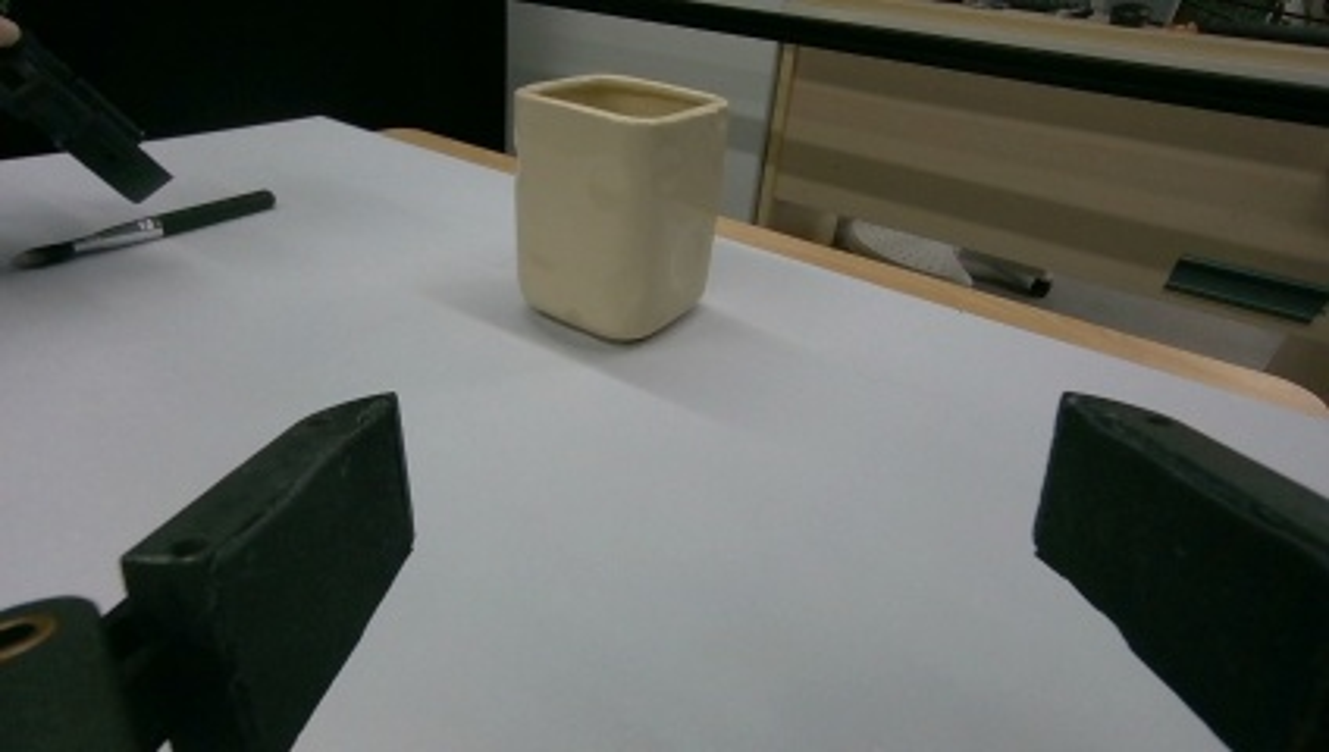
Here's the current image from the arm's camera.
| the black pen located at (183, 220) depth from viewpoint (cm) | 40.0 |
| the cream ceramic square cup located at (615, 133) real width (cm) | 9.3 |
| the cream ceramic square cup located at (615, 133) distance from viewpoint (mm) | 272 |
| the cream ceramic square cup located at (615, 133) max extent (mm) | 134 |
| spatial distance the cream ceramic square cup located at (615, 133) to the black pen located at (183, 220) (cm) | 29.4 |
